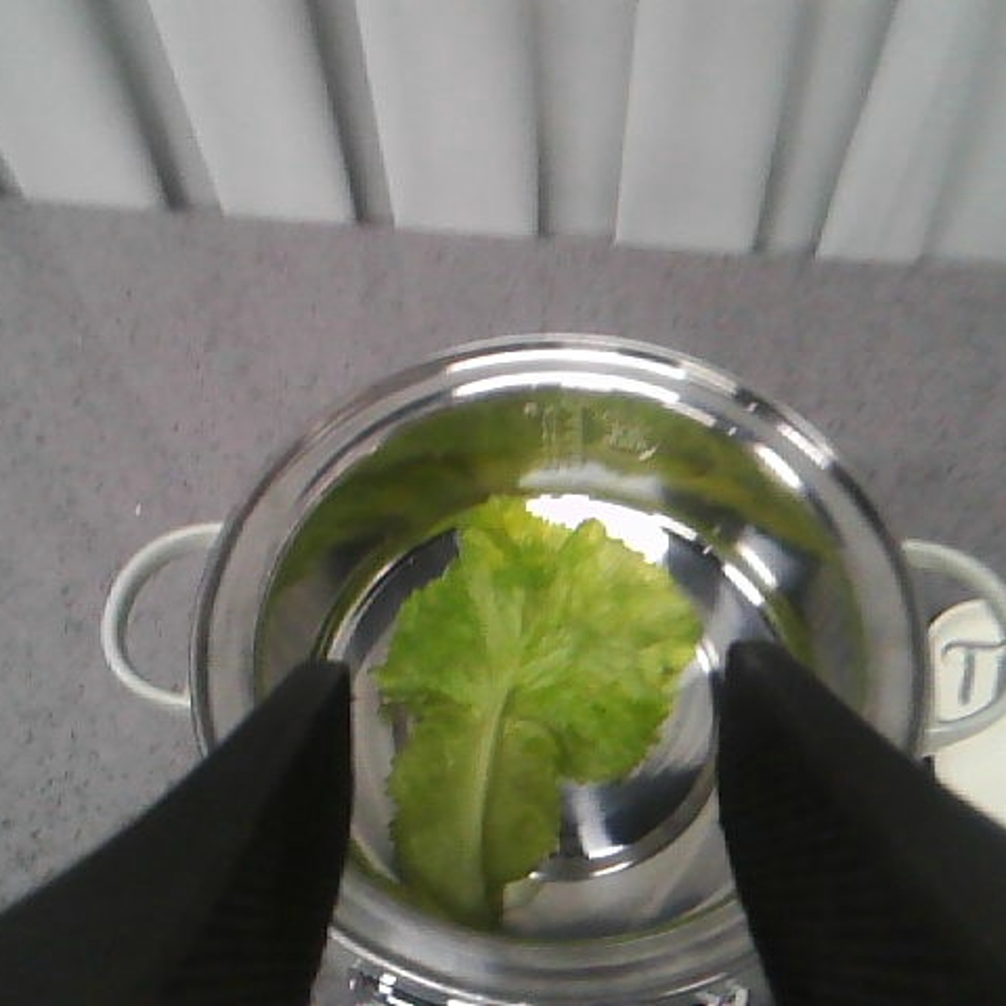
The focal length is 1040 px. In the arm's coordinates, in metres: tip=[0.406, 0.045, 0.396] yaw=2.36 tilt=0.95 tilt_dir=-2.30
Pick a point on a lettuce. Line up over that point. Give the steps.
Lettuce: at (535, 661)
Going straight down, the gripper lands at: (556, 959)
Gap right in the image: about -0.008 m
Gap up in the image: about 0.106 m
Image right, in the arm's axes = (cos(yaw), sin(yaw)) = (cos(2.36), sin(2.36)) = (-0.710, 0.704)
Image up, in the arm's axes = (-sin(yaw), cos(yaw)) = (-0.704, -0.710)
Move = gap right * image right + gap up * image up = -0.008 * (-0.710, 0.704) + 0.106 * (-0.704, -0.710) = (-0.069, -0.081) m
Goal = tip + move = (0.406, 0.045) + (-0.069, -0.081) = (0.337, -0.036) m
Distance to move = sqrt((-0.069)^2 + (-0.081)^2) = 0.106 m
Lined up already (within 0.02 m)? 0.106 >= 0.02, so no
